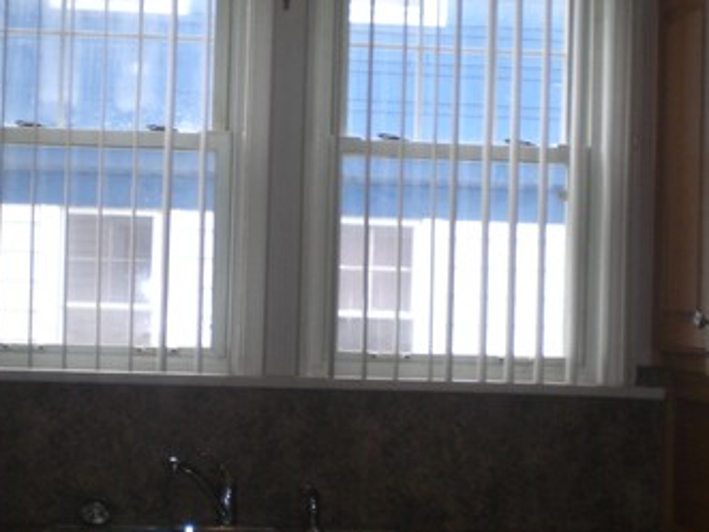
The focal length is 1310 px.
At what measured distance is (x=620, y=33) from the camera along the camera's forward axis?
3.35 metres

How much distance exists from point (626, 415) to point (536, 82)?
87 centimetres

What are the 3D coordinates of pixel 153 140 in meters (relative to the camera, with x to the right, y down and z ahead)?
(-0.50, -0.31, 3.21)

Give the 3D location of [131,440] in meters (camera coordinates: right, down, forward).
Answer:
(-0.54, 0.43, 3.19)

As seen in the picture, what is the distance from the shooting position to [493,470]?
3306 mm

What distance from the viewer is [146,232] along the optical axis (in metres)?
3.18

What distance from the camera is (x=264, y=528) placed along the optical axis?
10.4 feet

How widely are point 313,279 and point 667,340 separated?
868 millimetres

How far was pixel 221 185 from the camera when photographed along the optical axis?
10.7 ft

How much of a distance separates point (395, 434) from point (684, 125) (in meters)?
1.02

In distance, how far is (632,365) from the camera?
3.36 metres

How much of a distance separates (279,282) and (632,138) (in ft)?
3.17

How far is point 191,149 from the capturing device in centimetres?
324

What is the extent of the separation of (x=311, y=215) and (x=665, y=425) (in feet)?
3.41

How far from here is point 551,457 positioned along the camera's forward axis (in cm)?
333

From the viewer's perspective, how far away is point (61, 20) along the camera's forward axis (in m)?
3.15

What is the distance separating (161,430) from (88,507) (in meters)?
0.25

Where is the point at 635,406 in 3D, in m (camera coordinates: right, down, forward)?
(0.71, 0.35, 3.35)
